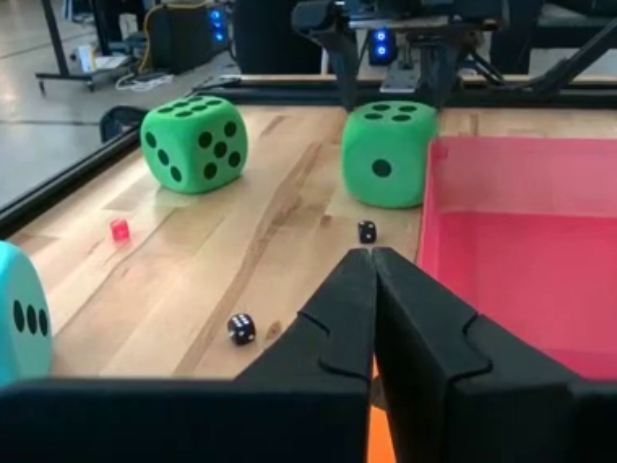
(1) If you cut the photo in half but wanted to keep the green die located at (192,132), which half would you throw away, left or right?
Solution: right
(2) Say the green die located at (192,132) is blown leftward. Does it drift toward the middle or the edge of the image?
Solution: the edge
